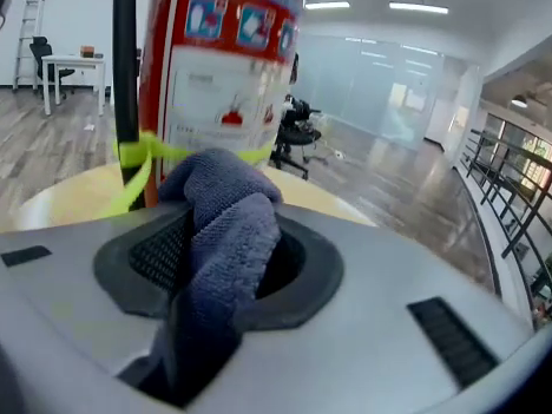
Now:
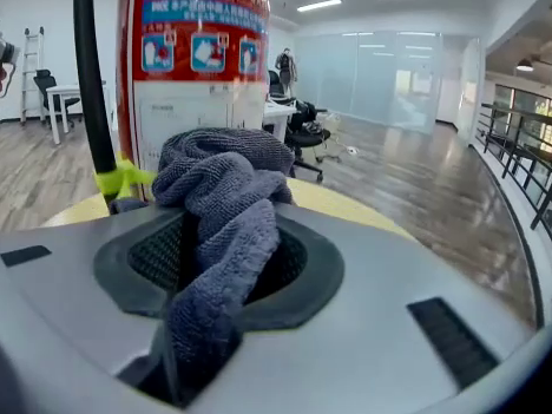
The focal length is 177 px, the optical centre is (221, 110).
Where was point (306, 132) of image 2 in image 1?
[297, 131]
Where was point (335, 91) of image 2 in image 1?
[330, 94]
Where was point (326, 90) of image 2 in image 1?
[321, 91]
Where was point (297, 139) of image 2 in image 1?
[288, 136]
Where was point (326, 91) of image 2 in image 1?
[321, 92]
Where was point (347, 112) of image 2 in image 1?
[338, 116]
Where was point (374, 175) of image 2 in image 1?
[357, 181]
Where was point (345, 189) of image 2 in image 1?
[328, 191]
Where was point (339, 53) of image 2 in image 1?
[339, 57]
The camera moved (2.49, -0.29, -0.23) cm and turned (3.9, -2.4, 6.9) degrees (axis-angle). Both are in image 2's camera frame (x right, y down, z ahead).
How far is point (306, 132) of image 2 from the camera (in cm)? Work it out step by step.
Same point in image 1: (297, 131)
Lens distortion: small
With the camera's turn undone = (297, 131) rotated by (-3.9, 2.4, -6.9) degrees = (309, 134)
Parallax in x = 309 - 306 = 3 px, too small to triangulate
Depth by eye ≈ 148.1 cm
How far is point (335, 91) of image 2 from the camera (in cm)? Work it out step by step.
Same point in image 1: (330, 94)
Lens distortion: too large to triangulate
Depth by eye ≈ 469.3 cm
